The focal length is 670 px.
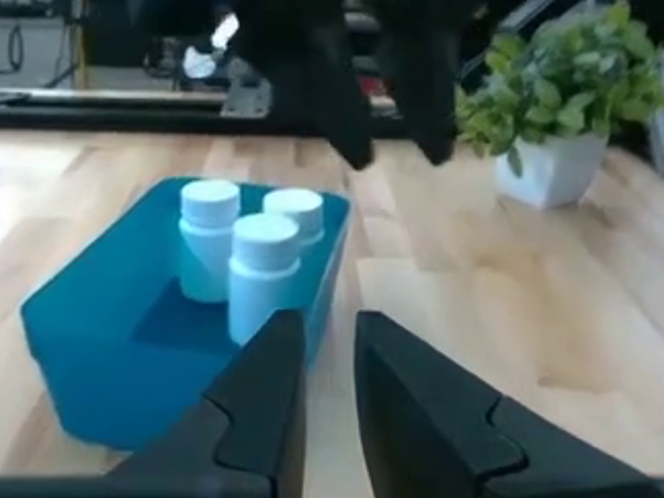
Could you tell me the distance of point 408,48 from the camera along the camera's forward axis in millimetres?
284

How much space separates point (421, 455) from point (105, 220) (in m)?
0.51

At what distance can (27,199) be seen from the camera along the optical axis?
56.8 centimetres

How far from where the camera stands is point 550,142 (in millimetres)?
572

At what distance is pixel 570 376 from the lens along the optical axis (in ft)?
1.31

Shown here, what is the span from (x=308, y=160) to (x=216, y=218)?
11.69 inches

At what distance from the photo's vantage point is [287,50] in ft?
0.83

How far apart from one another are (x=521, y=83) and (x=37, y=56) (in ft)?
11.88

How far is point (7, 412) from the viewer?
0.34m

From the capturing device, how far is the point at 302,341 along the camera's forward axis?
0.309 ft

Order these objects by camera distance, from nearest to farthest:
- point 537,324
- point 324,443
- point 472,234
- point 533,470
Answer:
1. point 533,470
2. point 324,443
3. point 537,324
4. point 472,234

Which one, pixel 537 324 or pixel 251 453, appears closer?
pixel 251 453

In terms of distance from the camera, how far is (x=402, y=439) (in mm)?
82

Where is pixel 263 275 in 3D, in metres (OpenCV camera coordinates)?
(-0.038, 0.014, 0.354)

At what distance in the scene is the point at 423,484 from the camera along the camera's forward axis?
0.08 m

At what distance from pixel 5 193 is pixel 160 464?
23.17 inches

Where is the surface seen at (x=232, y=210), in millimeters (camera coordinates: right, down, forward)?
(-62, -24, 401)

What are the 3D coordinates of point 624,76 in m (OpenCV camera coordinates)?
(0.232, -0.139, 0.549)

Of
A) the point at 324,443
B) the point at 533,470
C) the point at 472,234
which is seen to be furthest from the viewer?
the point at 472,234

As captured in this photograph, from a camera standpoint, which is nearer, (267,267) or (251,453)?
(251,453)

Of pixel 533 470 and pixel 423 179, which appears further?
pixel 423 179

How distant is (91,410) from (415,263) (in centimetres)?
27.2

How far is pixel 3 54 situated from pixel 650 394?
4.04 metres
